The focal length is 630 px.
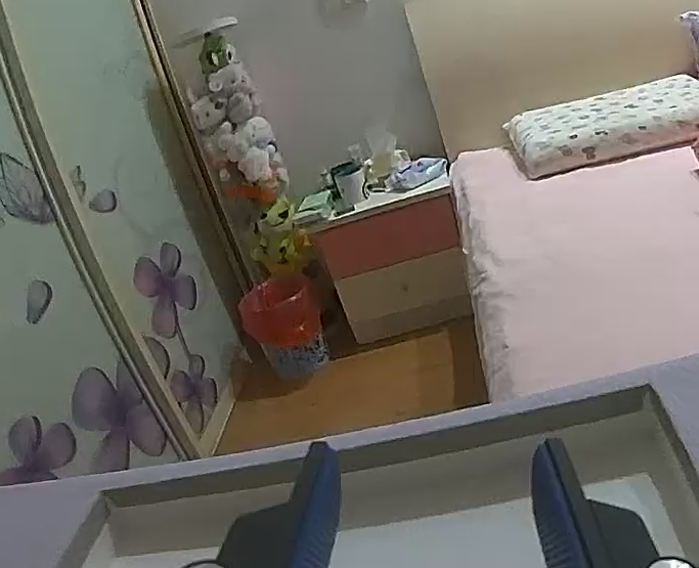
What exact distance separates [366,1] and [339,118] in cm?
41.5

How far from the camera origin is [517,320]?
1.032 metres

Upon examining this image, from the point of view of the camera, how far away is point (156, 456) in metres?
1.574

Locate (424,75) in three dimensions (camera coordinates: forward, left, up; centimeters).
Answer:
(202.0, -23.6, 70.0)

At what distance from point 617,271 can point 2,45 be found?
146.2 cm

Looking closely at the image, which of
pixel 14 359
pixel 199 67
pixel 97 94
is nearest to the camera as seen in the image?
pixel 14 359

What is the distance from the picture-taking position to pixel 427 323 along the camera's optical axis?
79.05 inches

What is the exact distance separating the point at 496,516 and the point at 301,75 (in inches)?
78.90

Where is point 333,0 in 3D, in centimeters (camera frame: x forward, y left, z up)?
(197.1, 7.7, 95.0)

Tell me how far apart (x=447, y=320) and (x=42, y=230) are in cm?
124.5

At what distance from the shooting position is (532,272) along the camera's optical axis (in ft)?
3.820

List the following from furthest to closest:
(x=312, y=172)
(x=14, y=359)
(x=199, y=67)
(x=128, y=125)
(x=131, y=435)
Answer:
(x=312, y=172)
(x=199, y=67)
(x=128, y=125)
(x=131, y=435)
(x=14, y=359)

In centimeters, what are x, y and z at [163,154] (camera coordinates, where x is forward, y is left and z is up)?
(200.9, 62.7, 43.0)

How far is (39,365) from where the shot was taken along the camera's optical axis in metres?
1.256

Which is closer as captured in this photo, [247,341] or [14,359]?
[14,359]

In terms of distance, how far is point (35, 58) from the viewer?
55.29 inches

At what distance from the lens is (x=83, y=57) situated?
1633mm

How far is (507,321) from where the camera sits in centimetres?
104.3

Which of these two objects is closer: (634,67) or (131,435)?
(131,435)

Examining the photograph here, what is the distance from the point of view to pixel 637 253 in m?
1.085

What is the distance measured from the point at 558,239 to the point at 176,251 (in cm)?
119.8

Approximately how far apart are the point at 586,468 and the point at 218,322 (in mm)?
1923

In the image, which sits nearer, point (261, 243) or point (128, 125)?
point (128, 125)
